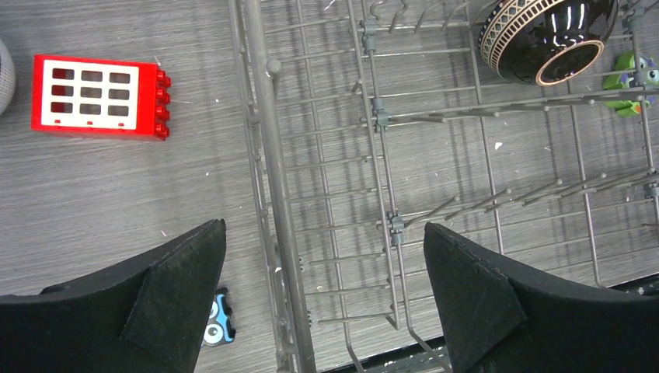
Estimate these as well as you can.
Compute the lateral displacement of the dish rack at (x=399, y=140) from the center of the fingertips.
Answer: right by 7.7 cm
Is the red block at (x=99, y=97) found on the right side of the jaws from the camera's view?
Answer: no
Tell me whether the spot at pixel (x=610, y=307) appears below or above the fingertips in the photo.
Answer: below
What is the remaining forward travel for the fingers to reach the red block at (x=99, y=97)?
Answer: 15.8 cm
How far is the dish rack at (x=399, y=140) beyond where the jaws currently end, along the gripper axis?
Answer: 18.8 cm
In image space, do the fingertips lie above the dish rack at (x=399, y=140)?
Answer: no
